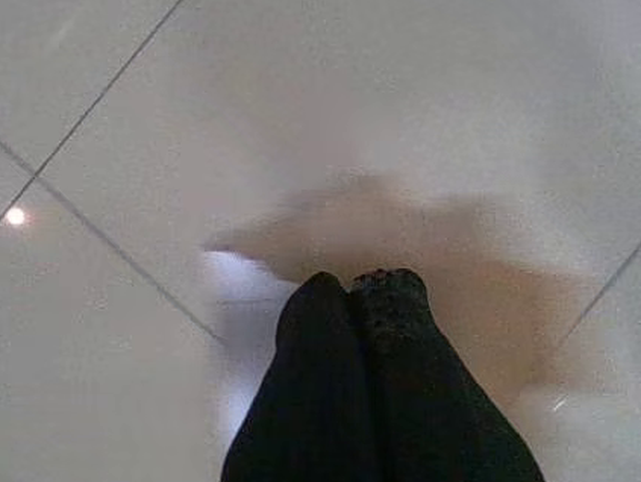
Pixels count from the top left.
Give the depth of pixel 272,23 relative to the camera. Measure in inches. 24.8
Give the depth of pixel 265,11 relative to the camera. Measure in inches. 24.9
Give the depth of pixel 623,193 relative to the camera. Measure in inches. 22.4
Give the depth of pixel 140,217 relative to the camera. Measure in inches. 25.3
